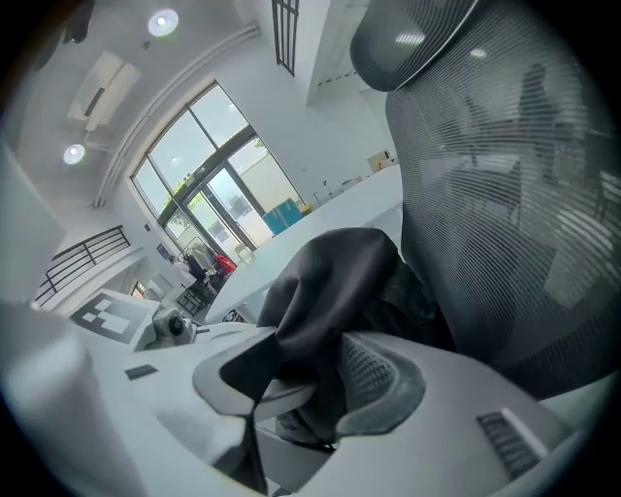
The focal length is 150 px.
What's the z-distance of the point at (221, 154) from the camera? 252.1 centimetres
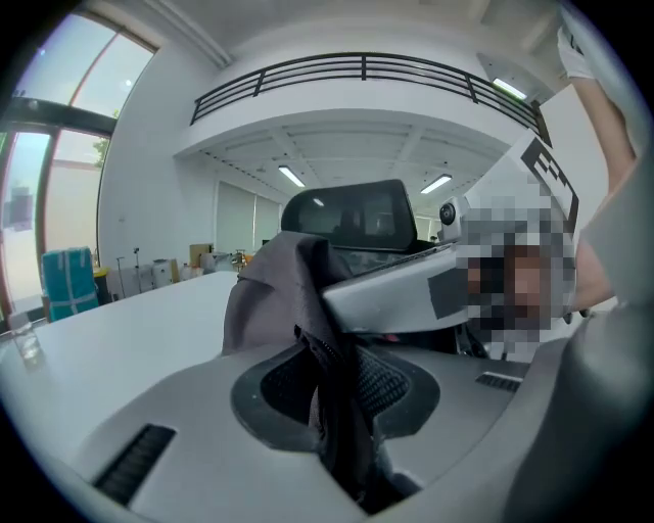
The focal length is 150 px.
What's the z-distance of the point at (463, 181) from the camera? 253.6 centimetres
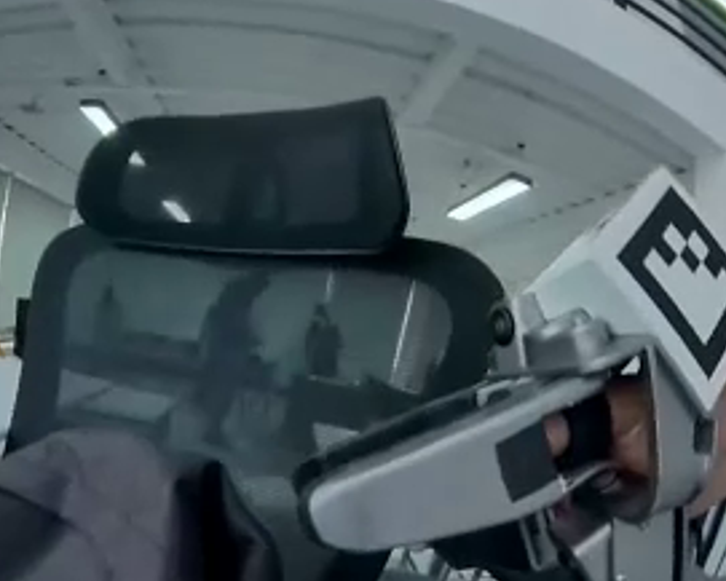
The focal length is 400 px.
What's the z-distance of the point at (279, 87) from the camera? 283.4 centimetres
